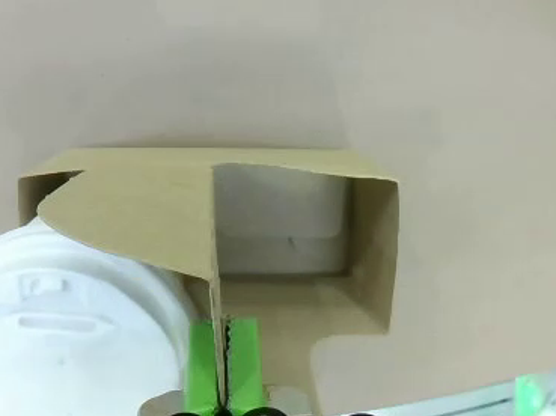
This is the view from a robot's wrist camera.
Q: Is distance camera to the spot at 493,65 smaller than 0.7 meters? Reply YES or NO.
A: YES
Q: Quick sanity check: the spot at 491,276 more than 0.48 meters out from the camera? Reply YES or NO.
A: NO
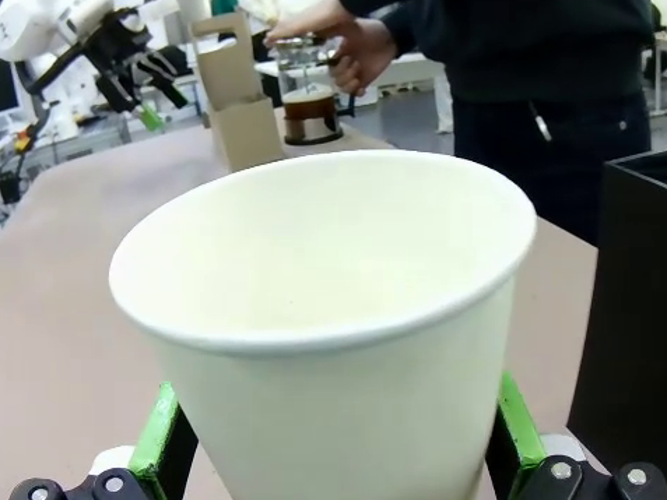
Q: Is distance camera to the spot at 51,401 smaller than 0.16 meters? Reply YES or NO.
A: NO
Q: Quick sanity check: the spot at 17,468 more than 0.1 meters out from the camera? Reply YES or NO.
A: YES
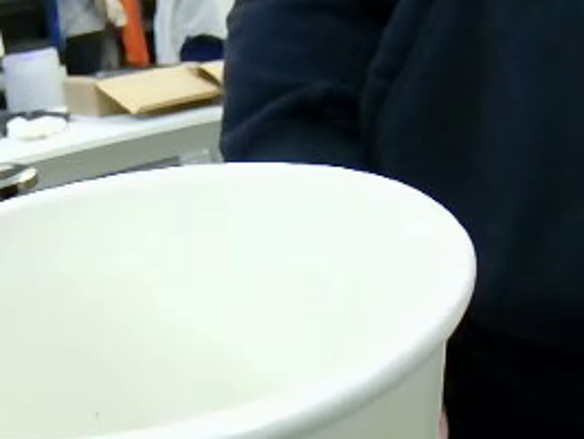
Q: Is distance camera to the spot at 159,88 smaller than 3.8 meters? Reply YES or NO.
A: YES
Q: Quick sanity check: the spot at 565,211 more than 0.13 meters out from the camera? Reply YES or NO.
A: YES
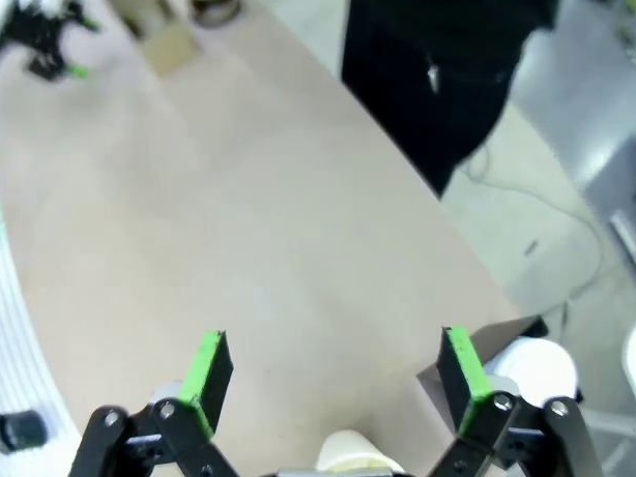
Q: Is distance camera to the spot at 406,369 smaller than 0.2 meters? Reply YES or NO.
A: NO
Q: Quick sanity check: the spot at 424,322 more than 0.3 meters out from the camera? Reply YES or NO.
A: YES
